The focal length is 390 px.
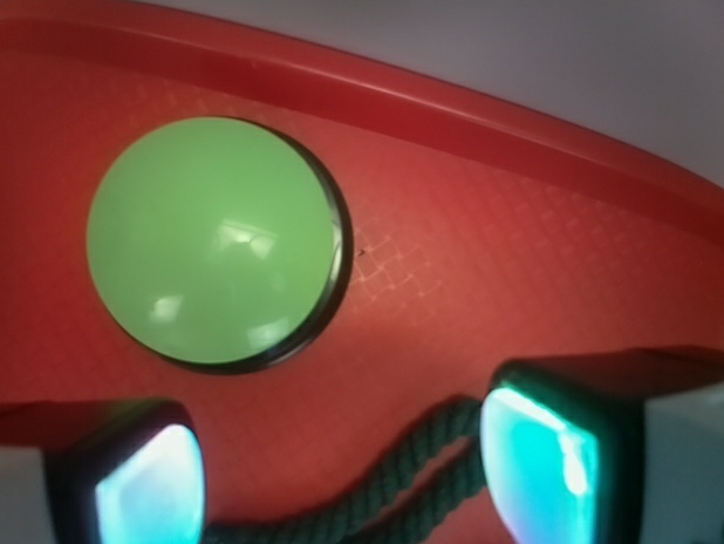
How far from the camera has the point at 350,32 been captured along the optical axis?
130 millimetres

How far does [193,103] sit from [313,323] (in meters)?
0.094

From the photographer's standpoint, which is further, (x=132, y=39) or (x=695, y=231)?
(x=695, y=231)

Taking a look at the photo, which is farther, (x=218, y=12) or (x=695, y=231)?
(x=695, y=231)

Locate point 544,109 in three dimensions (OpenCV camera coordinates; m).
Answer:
(0.068, -0.061, 0.144)

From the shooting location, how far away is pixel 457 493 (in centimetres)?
14.0

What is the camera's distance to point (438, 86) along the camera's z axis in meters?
0.140

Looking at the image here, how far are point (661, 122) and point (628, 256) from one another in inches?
2.13

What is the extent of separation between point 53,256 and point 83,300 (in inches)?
0.79

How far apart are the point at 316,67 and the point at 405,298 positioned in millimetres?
88

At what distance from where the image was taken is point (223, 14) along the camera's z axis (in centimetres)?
12.8

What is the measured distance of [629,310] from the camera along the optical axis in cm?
16.1

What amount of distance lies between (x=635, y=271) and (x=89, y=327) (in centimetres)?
21.8

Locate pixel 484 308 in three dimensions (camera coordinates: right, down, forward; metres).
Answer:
(0.048, 0.014, 0.152)

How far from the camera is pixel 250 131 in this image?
10.9 centimetres

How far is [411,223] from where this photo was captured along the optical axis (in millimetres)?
149

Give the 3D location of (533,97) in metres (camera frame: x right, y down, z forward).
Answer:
(0.063, -0.064, 0.141)

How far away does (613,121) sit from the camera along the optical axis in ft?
0.468

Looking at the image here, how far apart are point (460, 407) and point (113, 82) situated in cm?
17.7

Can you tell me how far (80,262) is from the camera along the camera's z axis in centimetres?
13.2
